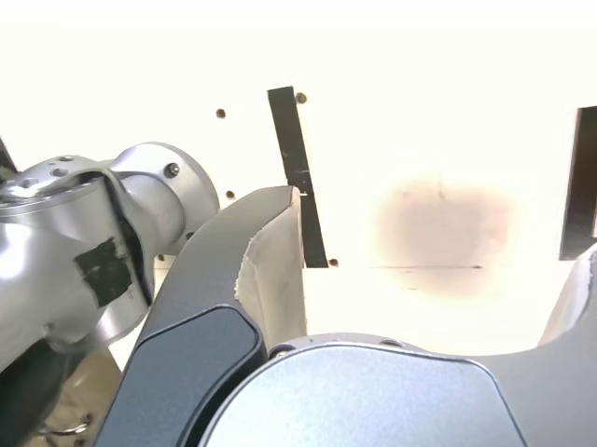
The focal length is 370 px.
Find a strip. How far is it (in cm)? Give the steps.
Position in the image: (298, 169)
Opposite edges: (280, 88), (319, 267)
Apparent size = √((319 − 280)² + (267 − 88)²) = 183 px
Physical size ≈ 14.9 cm
Distance = focal length × physical size / apparent size = 370 × 14.9 / 183 = 30.1 cm
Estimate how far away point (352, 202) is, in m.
0.281
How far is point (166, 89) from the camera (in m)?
0.280
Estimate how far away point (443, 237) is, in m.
0.273
